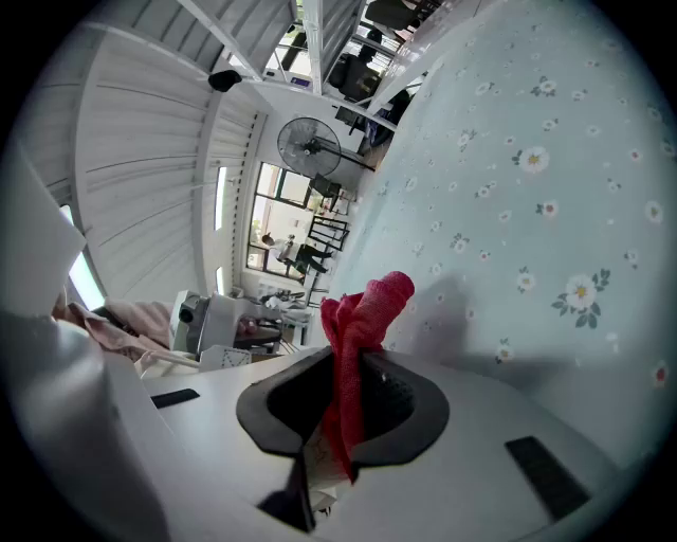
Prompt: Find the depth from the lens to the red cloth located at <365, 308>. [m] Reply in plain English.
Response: Measured from the camera, the red cloth located at <365, 308> is 0.101 m away.

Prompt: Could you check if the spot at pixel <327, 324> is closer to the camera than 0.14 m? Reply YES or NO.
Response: YES.

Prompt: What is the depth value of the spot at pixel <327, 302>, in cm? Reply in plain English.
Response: The spot at pixel <327, 302> appears at a camera distance of 10.9 cm.

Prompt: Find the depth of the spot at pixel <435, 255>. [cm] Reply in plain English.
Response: The distance between the lens and the spot at pixel <435, 255> is 12.4 cm.

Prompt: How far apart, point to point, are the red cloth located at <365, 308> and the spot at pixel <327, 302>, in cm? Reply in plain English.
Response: The 3D distance between the red cloth located at <365, 308> and the spot at pixel <327, 302> comes to 2.7 cm.

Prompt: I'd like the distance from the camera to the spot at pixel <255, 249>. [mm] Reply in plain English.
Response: The estimated depth of the spot at pixel <255, 249> from the camera is 4156 mm.

